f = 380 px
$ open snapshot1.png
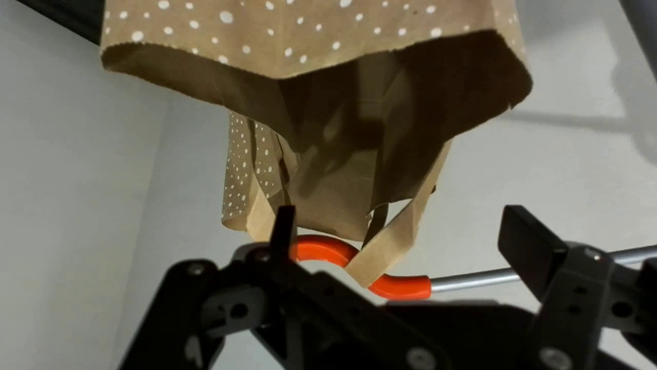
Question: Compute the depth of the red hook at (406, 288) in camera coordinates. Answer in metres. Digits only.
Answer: 0.235

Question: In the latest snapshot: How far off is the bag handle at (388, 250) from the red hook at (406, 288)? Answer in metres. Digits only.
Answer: 0.041

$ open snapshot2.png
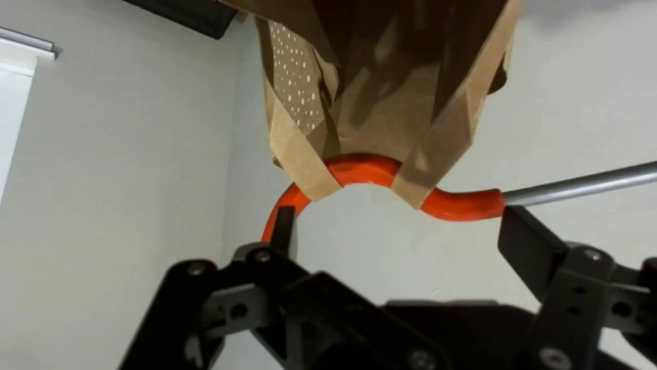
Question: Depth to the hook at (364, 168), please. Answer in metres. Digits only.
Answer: 0.207

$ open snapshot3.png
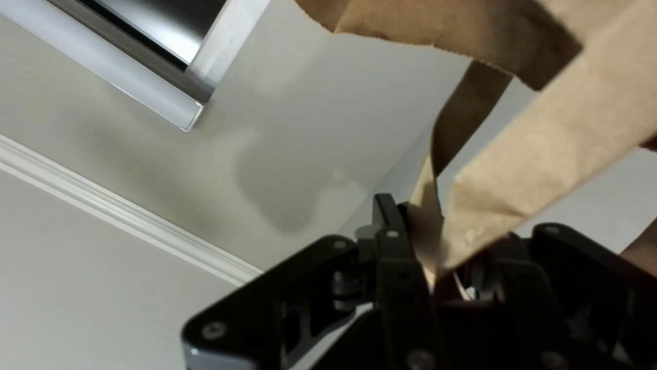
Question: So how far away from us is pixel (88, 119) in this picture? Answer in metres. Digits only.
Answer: 1.126

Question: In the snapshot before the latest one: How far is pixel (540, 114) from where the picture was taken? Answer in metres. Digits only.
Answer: 0.422

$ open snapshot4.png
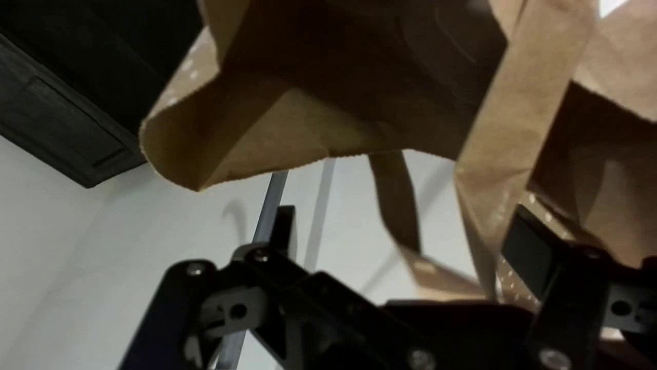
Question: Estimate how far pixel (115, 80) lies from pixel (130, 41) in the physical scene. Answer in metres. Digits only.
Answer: 0.164

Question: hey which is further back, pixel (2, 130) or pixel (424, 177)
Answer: pixel (2, 130)

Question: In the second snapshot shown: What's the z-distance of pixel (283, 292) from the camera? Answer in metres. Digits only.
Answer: 0.095

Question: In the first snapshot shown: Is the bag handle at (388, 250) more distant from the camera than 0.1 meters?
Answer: Yes

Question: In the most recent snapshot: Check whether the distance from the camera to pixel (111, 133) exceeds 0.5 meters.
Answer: Yes

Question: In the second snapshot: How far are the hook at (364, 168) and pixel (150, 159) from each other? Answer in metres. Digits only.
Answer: 1.138

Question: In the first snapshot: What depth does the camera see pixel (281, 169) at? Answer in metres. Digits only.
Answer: 0.340

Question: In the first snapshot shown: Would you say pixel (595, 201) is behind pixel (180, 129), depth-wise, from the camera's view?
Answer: No

